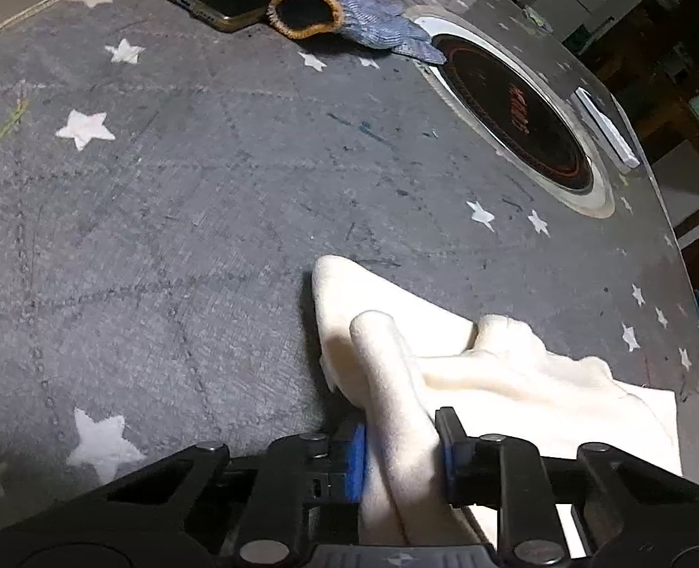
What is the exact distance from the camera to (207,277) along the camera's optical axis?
17.5 centimetres

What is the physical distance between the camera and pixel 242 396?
0.158 meters

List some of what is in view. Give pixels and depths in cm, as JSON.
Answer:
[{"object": "black round hob", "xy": [517, 111], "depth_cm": 46.3}]

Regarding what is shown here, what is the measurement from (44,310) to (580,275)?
344 mm

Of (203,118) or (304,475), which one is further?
(203,118)

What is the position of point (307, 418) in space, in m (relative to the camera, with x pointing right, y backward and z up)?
(-0.016, -0.166, -0.048)

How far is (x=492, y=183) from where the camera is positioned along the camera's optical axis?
33.2 cm

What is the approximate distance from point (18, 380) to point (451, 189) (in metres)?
0.261

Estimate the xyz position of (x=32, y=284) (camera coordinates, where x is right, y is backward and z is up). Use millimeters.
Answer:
(-111, -137, 1)

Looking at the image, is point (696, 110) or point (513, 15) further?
point (696, 110)

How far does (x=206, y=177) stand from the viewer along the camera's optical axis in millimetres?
199

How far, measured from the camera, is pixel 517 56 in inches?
23.19

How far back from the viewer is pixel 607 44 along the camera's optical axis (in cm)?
364.9

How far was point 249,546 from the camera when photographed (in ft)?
0.202

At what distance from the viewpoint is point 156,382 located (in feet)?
0.475

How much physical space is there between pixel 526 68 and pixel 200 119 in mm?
534

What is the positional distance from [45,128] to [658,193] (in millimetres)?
830

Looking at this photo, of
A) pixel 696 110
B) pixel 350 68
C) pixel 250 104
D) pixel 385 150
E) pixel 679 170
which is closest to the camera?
pixel 250 104
